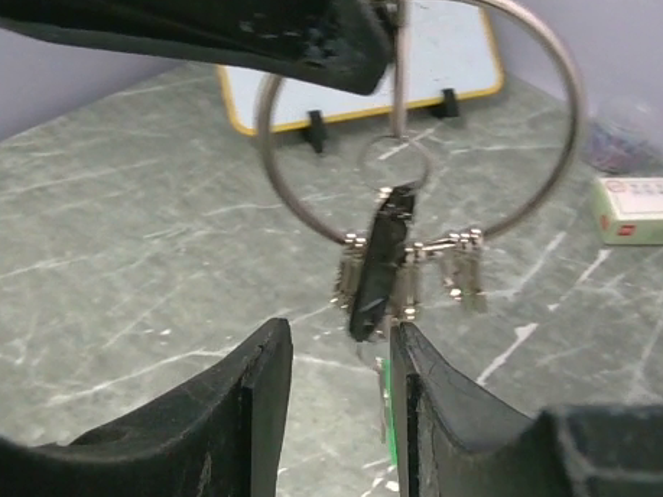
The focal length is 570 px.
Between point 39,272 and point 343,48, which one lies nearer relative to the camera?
point 343,48

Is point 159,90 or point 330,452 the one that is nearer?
point 330,452

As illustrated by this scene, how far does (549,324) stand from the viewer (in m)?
0.45

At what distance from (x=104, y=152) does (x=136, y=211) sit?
0.10 meters

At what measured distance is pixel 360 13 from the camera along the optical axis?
116mm

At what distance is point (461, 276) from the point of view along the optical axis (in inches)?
6.94

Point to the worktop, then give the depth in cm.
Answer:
(64,283), 47.4 cm

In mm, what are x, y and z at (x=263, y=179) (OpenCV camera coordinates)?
(-65, -66, 556)

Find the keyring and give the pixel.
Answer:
(270,153)

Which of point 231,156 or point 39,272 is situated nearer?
point 39,272

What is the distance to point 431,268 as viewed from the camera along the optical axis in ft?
1.58

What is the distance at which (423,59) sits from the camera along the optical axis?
60.6 cm

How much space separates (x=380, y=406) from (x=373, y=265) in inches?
10.32

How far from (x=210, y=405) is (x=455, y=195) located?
48.1 centimetres

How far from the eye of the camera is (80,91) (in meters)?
0.65

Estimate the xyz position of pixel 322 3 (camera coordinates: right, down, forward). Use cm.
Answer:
(-0.2, -4.9, 11.4)

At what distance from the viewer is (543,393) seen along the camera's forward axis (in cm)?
40.5

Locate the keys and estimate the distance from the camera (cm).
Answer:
(387, 275), 16.4 cm

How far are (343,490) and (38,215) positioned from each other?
14.47 inches

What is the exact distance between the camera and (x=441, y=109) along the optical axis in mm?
614
